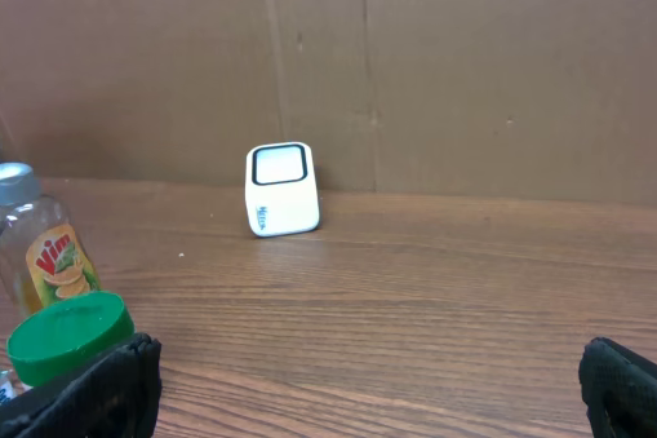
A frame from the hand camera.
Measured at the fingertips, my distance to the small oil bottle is 363 millimeters.
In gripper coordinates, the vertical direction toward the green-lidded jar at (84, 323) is down.
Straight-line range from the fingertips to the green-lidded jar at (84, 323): 269 millimeters.
